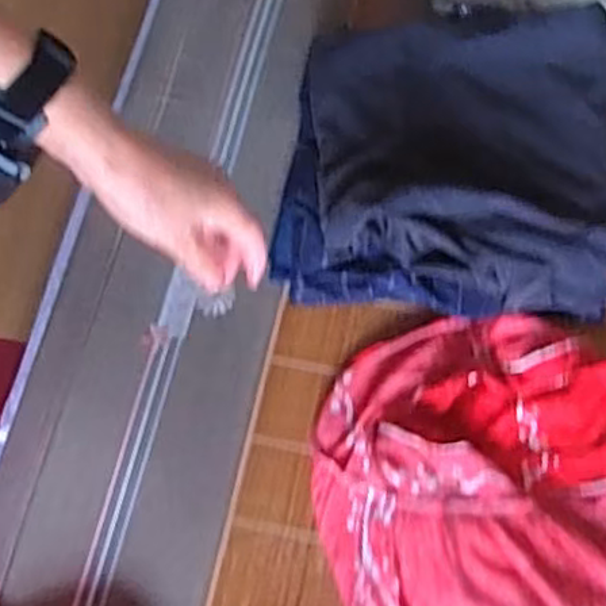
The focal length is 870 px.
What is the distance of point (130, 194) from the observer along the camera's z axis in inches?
18.09

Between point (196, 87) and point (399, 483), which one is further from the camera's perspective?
point (196, 87)

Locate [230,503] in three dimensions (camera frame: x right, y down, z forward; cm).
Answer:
(-5.0, 13.9, 64.2)

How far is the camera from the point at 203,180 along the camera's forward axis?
48.9 centimetres

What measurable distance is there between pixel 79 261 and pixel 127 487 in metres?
0.176

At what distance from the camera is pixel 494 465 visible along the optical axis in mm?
610

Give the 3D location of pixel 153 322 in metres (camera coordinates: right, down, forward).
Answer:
(-0.113, 0.012, 0.670)

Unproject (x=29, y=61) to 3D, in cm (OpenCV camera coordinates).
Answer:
(-13.4, -11.9, 41.9)

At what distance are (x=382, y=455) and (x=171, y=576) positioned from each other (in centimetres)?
16.5

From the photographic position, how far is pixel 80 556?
0.629 meters

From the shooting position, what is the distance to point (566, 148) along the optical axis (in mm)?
609

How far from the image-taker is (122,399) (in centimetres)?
66.7

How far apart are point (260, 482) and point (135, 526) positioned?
0.297 ft

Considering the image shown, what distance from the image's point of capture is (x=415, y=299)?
644 millimetres

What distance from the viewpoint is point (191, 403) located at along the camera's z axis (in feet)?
2.173

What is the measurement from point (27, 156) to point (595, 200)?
0.375 metres

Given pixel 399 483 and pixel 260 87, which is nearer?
pixel 399 483

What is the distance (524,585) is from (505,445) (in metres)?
0.089

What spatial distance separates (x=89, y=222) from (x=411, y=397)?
0.288 metres

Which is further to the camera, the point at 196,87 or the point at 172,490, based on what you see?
the point at 196,87

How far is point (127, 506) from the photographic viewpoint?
0.642 meters
